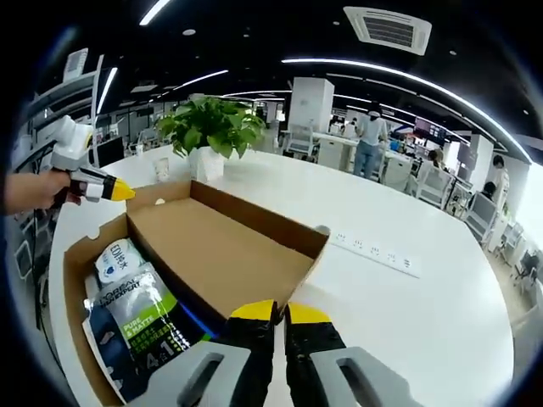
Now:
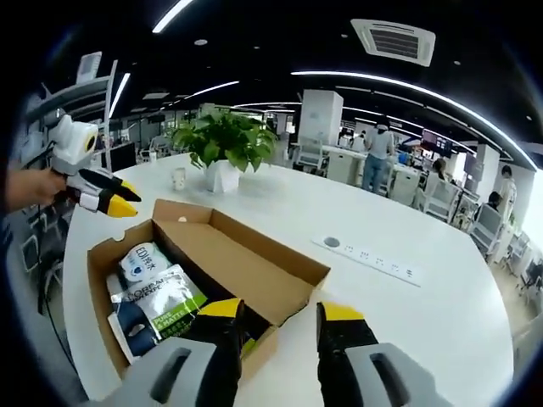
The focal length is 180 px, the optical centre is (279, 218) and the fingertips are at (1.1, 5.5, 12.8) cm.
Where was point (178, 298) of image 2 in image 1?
[148, 301]
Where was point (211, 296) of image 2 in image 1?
[180, 298]
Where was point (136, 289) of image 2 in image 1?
[107, 291]
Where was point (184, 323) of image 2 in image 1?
[153, 330]
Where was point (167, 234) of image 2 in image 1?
[138, 228]
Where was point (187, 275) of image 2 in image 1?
[157, 274]
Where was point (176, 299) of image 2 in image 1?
[146, 302]
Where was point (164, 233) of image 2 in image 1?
[135, 227]
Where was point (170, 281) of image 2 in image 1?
[140, 281]
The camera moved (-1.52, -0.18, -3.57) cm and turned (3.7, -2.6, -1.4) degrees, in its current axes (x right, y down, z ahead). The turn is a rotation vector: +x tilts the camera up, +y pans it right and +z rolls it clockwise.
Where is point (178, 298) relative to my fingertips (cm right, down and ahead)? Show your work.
In image 1: (148, 301)
Lens distortion: too large to triangulate
Estimated depth ≈ 17.2 cm
Right of the camera ≈ -11.9 cm
Down from the camera ≈ 9.4 cm
Offset = (right, down, depth) - fingertips = (-11.9, 9.4, 17.2) - (1.1, 5.5, 12.8) = (-13.0, 3.9, 4.4) cm
Between the fingers? no
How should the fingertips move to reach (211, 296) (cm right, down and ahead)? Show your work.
In image 1: (180, 298)
Lens distortion: too large to triangulate
Estimated depth ≈ 19.0 cm
Right of the camera ≈ -8.2 cm
Down from the camera ≈ 9.3 cm
Offset = (right, down, depth) - fingertips = (-8.2, 9.3, 19.0) - (1.1, 5.5, 12.8) = (-9.3, 3.8, 6.2) cm
Between the fingers? no
